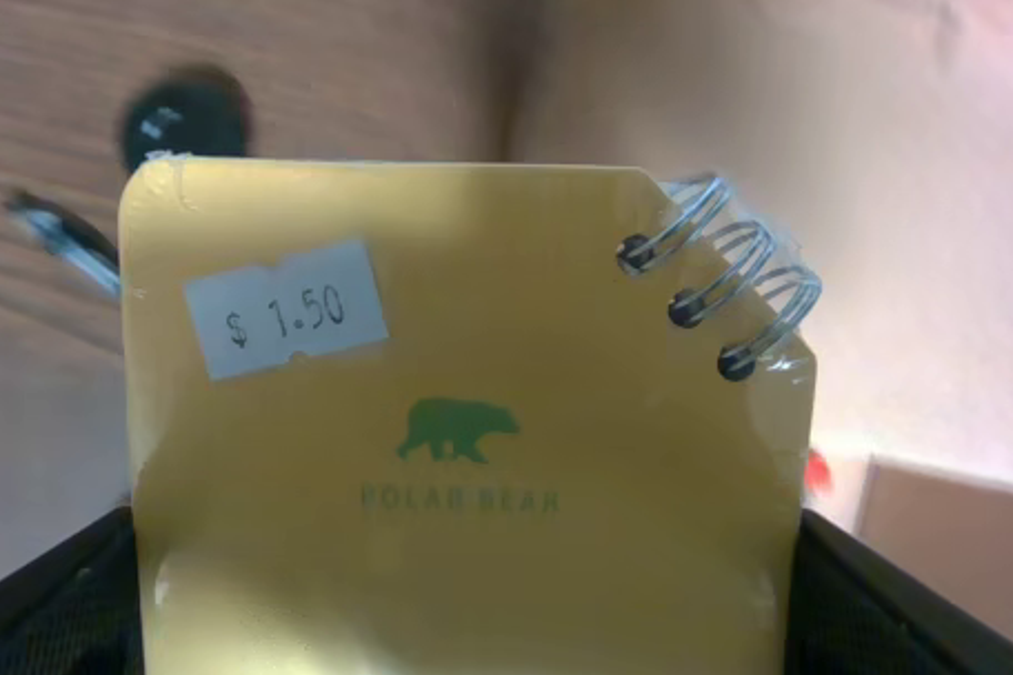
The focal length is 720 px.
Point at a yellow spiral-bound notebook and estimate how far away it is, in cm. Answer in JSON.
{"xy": [454, 405], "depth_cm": 8.1}
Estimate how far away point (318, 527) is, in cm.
8.3
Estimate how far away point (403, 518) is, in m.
0.08
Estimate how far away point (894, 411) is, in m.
0.21
